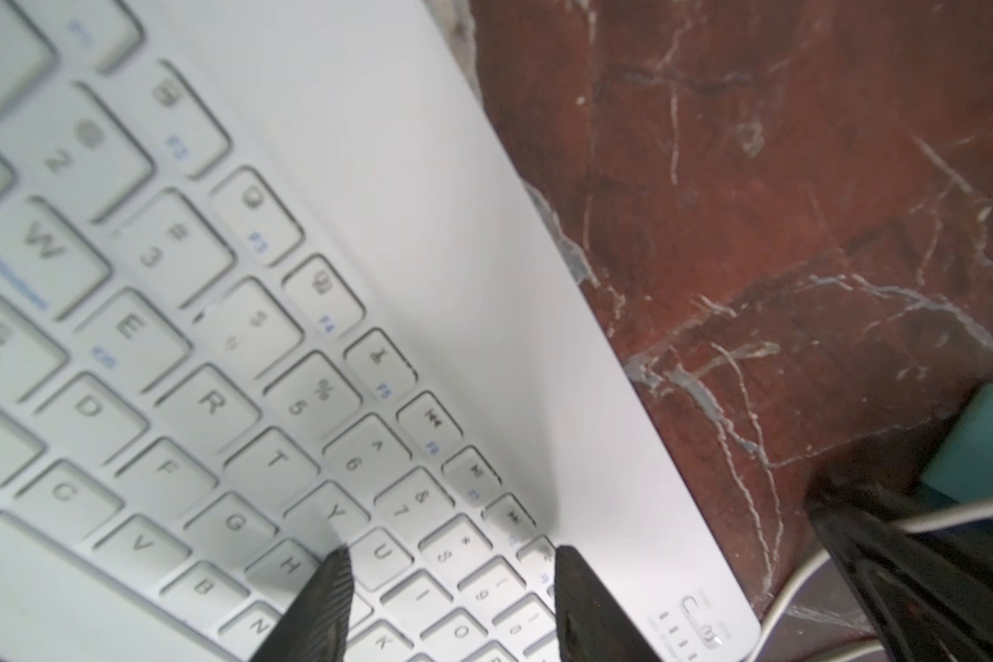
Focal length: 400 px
Is the white keyboard at [164, 406] left or right of the gripper, and by how much?
That's 5.5 cm to the left.

Distance of the white keyboard at [164, 406] from the lens?
Close to 7.6 cm.

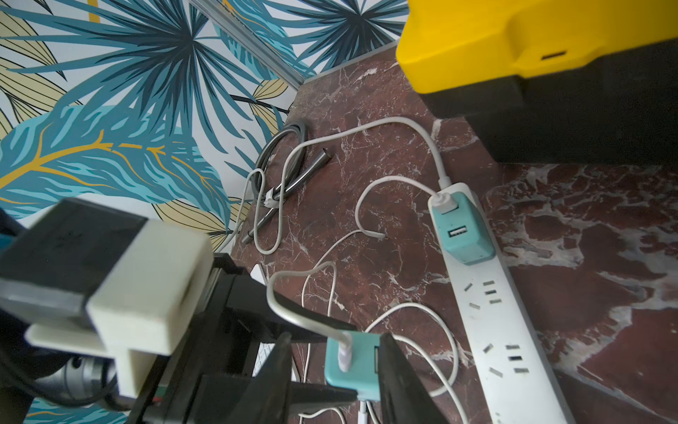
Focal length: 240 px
Is the small white plug at [443, 202] left or right of the gripper, and by how much?
That's 7.7 cm to the right.

Distance of the teal charger at [462, 230] from the lens?
Close to 16.9 cm.

